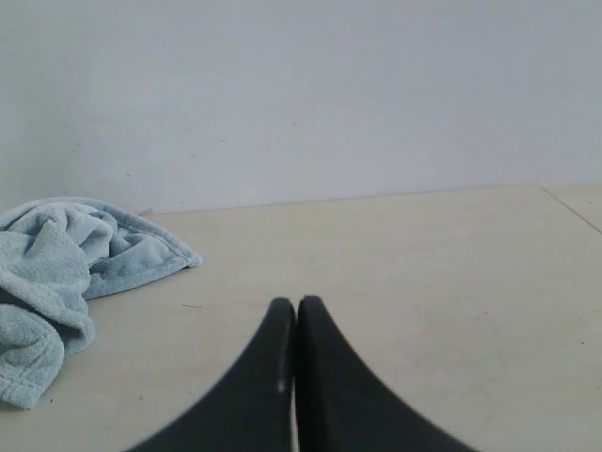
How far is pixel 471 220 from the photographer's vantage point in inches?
24.03

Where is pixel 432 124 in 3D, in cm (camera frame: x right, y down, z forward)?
(18.6, -11.8, 65.3)

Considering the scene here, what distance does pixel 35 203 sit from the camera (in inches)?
18.04

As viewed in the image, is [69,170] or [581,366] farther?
[69,170]

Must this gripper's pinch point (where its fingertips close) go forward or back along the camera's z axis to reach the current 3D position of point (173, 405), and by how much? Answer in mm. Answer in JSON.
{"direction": "forward", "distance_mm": 248}

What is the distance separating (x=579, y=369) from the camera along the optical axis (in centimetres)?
36.5

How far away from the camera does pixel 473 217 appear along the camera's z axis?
0.62 m

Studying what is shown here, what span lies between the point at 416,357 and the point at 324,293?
0.413ft

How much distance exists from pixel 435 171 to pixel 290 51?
0.28m

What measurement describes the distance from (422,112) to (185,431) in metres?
0.63

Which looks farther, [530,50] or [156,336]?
[530,50]

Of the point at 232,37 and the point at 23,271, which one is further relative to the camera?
the point at 232,37

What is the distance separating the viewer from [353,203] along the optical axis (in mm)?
689

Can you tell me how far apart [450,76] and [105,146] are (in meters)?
0.49

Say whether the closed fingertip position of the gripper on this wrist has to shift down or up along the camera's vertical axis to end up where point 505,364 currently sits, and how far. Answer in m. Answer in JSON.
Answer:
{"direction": "down", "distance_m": 0.093}

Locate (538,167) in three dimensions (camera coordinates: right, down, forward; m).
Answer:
(0.351, -0.062, 0.686)

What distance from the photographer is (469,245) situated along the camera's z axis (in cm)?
55.3

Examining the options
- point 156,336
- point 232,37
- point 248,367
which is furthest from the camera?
point 232,37

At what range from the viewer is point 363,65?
0.61 metres

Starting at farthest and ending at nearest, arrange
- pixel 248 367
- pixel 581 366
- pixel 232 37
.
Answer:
pixel 232 37 > pixel 581 366 > pixel 248 367

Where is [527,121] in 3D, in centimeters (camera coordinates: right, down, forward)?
(31.8, -12.2, 65.4)

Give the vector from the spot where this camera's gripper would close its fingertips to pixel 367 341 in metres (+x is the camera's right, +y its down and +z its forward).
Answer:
(0.061, 0.086, 0.294)

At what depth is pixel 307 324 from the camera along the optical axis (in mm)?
100

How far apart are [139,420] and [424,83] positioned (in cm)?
51.5

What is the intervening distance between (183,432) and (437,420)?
319 mm

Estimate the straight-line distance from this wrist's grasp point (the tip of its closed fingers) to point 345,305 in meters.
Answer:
0.35

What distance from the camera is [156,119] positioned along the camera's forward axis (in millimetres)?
646
